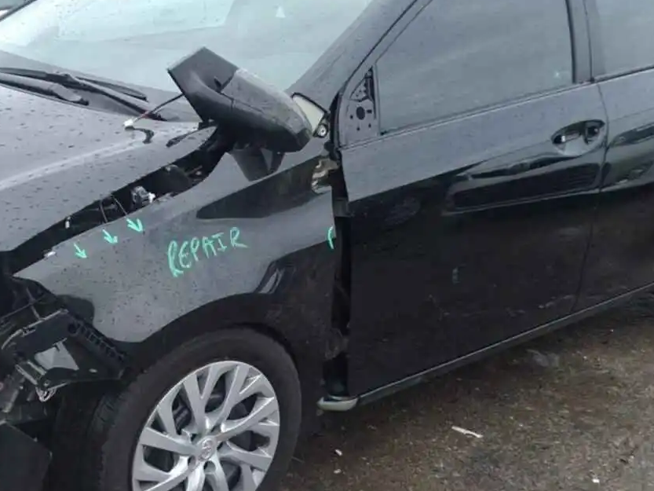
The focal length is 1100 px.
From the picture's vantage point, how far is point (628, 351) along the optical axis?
4845 mm

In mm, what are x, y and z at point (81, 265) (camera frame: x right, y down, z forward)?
(-593, 46, 2610)

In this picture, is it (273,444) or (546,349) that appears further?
(546,349)

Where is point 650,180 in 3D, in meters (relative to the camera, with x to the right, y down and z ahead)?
(1.18, -0.23, 4.22)

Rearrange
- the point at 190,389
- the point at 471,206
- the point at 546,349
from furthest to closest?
the point at 546,349 > the point at 471,206 > the point at 190,389

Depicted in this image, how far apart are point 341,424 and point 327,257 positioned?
106 cm

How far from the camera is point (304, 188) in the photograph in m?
3.08

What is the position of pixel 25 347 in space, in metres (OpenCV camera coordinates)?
(-0.71, 0.24, 2.53)

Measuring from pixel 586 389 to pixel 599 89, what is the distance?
1.20 meters

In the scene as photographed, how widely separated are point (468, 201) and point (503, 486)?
97cm

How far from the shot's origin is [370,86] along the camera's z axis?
3.28 m

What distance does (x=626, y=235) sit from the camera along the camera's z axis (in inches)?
167

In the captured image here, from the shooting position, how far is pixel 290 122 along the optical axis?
2.91 meters

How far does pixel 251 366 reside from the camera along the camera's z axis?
119 inches

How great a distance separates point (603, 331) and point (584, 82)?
58.8 inches

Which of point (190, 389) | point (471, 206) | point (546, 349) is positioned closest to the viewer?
point (190, 389)

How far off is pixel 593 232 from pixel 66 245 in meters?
2.12

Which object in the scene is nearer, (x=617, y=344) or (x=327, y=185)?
(x=327, y=185)

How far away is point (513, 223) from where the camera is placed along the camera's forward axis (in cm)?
370

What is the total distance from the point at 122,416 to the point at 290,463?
3.41 ft

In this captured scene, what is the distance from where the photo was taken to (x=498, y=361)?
460 centimetres

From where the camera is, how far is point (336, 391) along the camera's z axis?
134 inches
